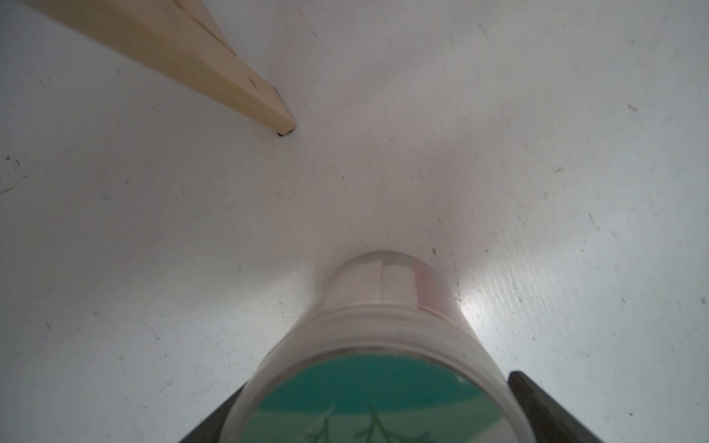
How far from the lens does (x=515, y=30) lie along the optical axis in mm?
113

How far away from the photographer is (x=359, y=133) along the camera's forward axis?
12.2 cm

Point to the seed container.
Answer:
(383, 299)

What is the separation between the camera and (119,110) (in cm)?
12.4

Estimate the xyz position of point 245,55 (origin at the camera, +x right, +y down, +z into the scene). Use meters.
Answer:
(-0.063, -0.082, 0.118)

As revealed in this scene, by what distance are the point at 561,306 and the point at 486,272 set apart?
1.78 inches

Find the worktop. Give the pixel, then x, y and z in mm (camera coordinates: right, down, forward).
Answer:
(536,154), at (79, -39, 122)

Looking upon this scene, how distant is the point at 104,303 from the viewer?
142 mm

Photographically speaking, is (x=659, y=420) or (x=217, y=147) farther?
(x=659, y=420)

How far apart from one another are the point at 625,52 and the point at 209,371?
0.873ft

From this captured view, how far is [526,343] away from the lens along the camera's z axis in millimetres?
140

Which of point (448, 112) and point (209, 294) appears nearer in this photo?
point (448, 112)

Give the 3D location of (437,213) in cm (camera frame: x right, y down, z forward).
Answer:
(3.1, -1.2, 12.9)

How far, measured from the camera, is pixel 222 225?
13.3 cm

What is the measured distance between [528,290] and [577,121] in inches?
3.22

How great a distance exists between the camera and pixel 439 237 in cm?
13.1

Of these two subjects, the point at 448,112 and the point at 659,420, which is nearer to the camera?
the point at 448,112

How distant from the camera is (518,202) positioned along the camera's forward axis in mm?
127

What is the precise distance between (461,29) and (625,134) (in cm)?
9.1
